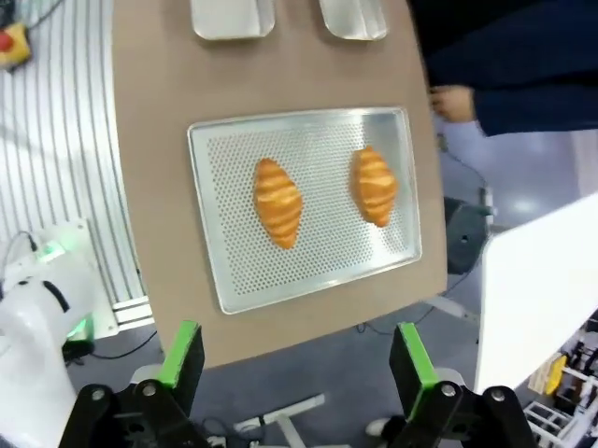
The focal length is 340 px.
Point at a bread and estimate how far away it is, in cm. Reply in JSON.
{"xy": [277, 196], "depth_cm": 50.6}
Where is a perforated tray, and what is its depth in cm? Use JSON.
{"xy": [339, 249], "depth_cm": 60.4}
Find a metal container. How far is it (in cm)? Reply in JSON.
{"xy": [219, 19], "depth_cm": 48.0}
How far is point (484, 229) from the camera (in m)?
1.379
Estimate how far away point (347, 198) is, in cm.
59.9
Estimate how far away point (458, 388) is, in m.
0.088
